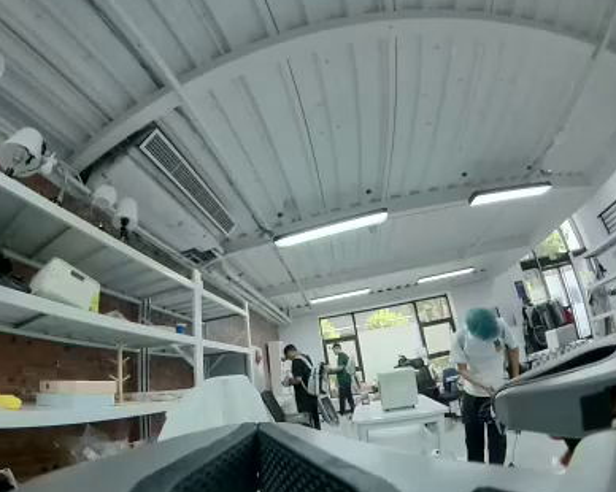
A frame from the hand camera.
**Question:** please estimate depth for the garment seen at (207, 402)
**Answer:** 42 centimetres

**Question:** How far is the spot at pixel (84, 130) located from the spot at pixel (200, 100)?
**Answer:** 88 centimetres

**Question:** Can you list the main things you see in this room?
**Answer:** I see white shelves, ceiling lights, an air conditioning unit, windows, a white table and a few people.

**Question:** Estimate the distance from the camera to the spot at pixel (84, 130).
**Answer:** 128 centimetres

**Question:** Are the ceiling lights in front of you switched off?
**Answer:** No, they're on

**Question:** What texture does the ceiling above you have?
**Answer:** Ridged, with long parallel lines

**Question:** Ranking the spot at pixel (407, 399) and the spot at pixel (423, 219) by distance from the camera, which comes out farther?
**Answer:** the spot at pixel (423, 219)

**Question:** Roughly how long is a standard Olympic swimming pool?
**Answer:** An Olympic swimming pool is 50 metres long.

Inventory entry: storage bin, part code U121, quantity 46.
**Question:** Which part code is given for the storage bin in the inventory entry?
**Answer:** The part code for the storage bin is U121.

